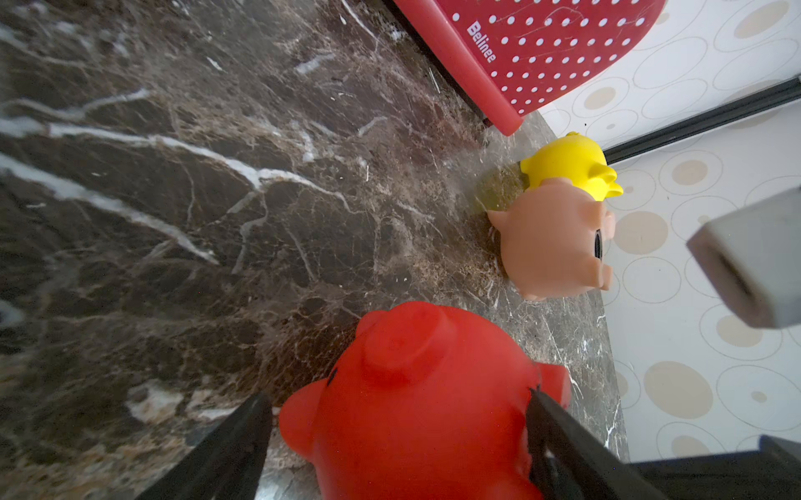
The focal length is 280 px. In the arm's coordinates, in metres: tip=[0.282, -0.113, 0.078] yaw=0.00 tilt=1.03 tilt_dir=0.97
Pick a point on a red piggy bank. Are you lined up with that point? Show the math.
Red piggy bank: at (410, 428)
Spot straight below the gripper: (396, 408)
Error right in the picture ≈ -0.003 m
Error up in the picture ≈ -0.004 m
Picture right, in the arm's axes = (cos(yaw), sin(yaw)) = (cos(0.00), sin(0.00)) = (1.000, 0.000)
Picture up, in the arm's axes = (-sin(yaw), cos(yaw)) = (0.000, 1.000)
Move = error right × picture right + error up × picture up = -0.003 × (1.000, 0.000) + (-0.004) × (0.000, 1.000) = (-0.003, -0.004) m
Target = tip + move = (0.282, -0.113) + (-0.003, -0.004) = (0.279, -0.117) m
Distance to move = √((-0.003)² + (-0.004)²) = 0.005 m
Lined up (within 0.02 m)? 0.005 < 0.02, so yes
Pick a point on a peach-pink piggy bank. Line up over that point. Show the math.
Peach-pink piggy bank: at (555, 226)
Spot straight below the gripper: (396, 408)
Error right in the picture ≈ 0.208 m
Error up in the picture ≈ 0.121 m
Picture right, in the arm's axes = (cos(yaw), sin(yaw)) = (cos(0.00), sin(0.00)) = (1.000, 0.000)
Picture up, in the arm's axes = (-sin(yaw), cos(yaw)) = (0.000, 1.000)
Move = error right × picture right + error up × picture up = 0.208 × (1.000, 0.000) + 0.121 × (0.000, 1.000) = (0.208, 0.121) m
Target = tip + move = (0.282, -0.113) + (0.208, 0.121) = (0.490, 0.008) m
Distance to move = √(0.208² + 0.121²) = 0.241 m
Lined up before the move (within 0.02 m)? 0.241 ≥ 0.02, so no
